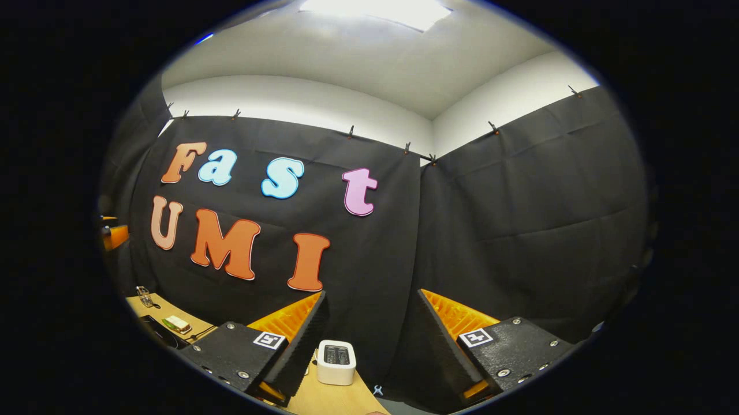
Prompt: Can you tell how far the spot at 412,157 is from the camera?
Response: 49.0 in from the camera.

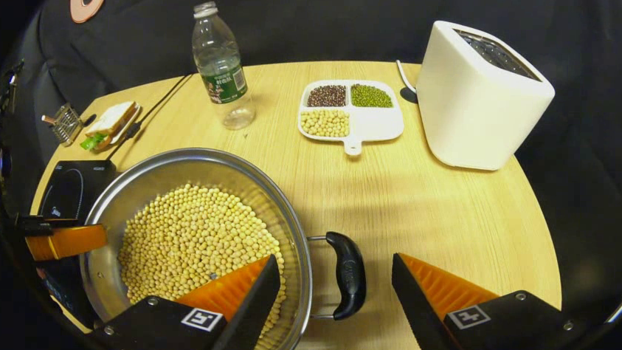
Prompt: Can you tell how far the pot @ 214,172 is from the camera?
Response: 9.4 in from the camera.

